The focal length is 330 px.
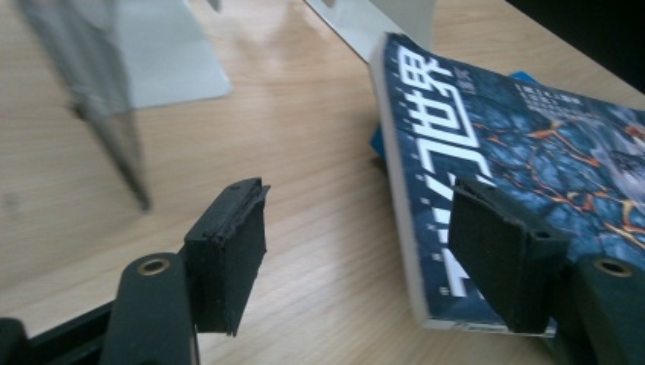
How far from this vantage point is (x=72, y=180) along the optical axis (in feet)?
0.56

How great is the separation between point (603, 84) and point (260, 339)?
51.1 centimetres

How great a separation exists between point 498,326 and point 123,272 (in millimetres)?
119

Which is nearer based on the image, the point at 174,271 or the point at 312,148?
the point at 174,271

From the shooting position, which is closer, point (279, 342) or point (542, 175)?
point (279, 342)

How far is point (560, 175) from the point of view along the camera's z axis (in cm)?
18.7

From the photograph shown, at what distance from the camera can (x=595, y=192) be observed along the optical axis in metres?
0.19

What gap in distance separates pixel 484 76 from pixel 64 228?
27.2 cm

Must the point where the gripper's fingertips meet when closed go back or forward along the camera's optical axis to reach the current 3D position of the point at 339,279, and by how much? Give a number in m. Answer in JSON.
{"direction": "forward", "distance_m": 0.061}

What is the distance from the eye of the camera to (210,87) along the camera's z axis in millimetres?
234

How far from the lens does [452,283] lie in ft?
0.40

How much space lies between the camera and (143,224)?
166mm

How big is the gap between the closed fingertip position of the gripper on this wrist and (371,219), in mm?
92

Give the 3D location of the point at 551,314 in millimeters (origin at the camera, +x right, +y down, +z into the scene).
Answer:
(48, 28, 69)

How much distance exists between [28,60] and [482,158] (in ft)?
0.93

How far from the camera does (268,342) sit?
0.15 meters

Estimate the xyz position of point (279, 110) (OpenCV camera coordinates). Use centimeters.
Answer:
(-3.2, -5.2, 24.0)

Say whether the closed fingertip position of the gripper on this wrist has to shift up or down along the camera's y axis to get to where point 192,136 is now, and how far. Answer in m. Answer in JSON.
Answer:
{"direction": "up", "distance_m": 0.037}

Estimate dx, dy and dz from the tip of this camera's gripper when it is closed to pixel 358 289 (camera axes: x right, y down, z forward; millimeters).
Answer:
(9, 49, 60)

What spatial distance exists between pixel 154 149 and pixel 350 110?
143 millimetres

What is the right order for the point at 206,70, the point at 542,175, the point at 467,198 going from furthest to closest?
the point at 206,70 > the point at 542,175 > the point at 467,198

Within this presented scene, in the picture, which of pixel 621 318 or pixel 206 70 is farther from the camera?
pixel 206 70

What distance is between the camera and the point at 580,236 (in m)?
0.16

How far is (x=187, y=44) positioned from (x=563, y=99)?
0.29 m

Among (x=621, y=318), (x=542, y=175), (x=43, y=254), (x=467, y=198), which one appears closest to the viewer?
(x=621, y=318)

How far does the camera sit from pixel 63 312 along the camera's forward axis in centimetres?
13.5

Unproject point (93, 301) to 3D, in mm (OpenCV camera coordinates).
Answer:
(-99, 51, 141)
